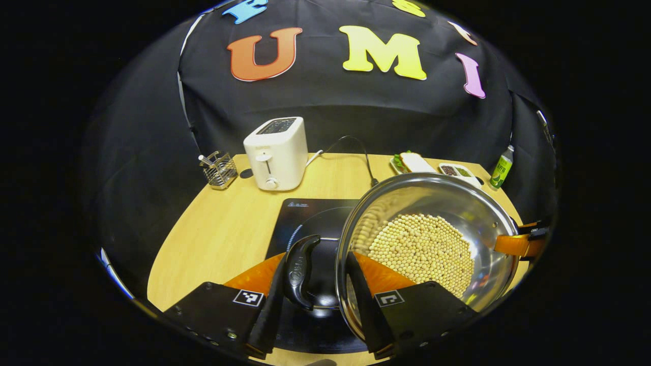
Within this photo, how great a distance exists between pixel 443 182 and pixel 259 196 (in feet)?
1.28

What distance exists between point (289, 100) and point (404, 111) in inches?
17.26

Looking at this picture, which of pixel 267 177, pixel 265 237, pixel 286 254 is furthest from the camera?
pixel 267 177

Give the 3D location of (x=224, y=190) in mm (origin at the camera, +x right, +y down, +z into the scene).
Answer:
(-281, 17, 395)

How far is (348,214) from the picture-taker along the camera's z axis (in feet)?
0.93

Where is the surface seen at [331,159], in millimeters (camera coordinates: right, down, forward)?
(26, -99, 544)

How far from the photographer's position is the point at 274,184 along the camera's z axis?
14.59 inches

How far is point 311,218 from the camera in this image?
0.908 feet

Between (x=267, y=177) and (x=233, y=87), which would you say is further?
(x=233, y=87)

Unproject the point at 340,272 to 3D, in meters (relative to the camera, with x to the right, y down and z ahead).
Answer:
(0.013, 0.078, 0.112)

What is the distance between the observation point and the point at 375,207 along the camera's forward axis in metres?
0.19

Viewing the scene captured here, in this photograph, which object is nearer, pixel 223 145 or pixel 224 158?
pixel 224 158

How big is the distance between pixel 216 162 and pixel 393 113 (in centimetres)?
62.6

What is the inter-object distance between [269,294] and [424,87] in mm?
769

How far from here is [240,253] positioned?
0.25 m

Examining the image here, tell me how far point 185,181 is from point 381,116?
0.88 meters

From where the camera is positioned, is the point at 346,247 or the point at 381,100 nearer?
the point at 346,247

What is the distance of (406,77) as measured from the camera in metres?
0.42

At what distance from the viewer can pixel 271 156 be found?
0.33m

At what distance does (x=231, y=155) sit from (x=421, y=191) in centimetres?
72.0

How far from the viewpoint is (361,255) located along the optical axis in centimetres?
12.8

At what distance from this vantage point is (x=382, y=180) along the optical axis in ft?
1.47

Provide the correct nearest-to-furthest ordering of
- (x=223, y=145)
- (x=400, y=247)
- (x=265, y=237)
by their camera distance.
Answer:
(x=400, y=247) < (x=265, y=237) < (x=223, y=145)
